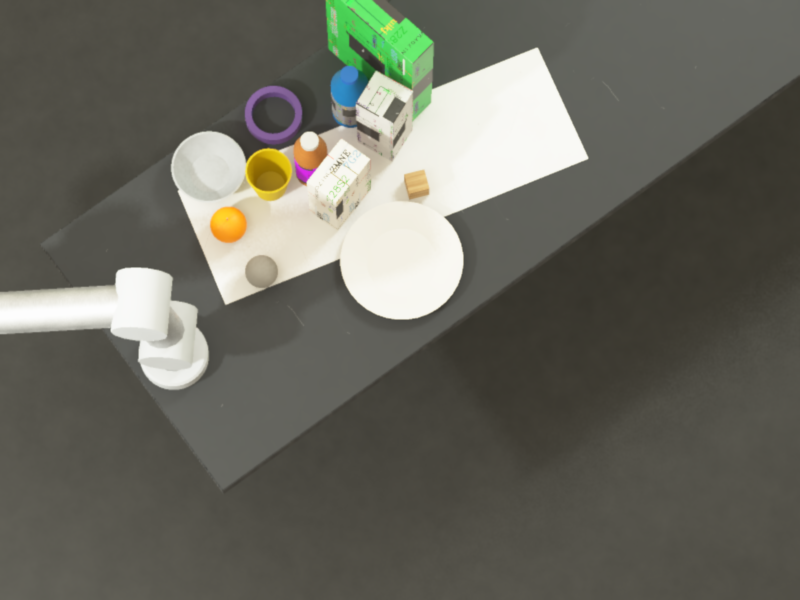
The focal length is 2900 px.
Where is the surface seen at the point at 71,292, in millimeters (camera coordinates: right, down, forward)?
(-523, -12, 4624)

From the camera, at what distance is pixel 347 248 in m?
4.981

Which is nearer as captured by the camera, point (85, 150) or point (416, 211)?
point (416, 211)

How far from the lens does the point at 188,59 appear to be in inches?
227.32

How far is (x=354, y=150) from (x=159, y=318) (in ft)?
1.634

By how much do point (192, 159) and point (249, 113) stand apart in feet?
0.417

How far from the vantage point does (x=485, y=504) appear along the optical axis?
218.28 inches

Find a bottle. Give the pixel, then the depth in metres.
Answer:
[347, 95], 4.912 metres

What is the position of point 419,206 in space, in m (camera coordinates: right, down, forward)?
(0.034, -0.161, 4.999)

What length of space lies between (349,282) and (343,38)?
0.417 m

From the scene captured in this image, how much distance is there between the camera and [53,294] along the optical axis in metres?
4.631

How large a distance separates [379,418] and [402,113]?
2.954ft

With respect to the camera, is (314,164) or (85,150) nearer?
(314,164)

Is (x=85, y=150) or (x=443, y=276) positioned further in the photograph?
(x=85, y=150)

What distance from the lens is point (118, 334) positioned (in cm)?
462.0

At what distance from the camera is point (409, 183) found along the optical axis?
16.373 ft

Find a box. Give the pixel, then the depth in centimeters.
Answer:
(339, 184), 484.8 centimeters

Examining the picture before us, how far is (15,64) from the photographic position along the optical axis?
5770 millimetres

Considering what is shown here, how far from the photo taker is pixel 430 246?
499.5cm
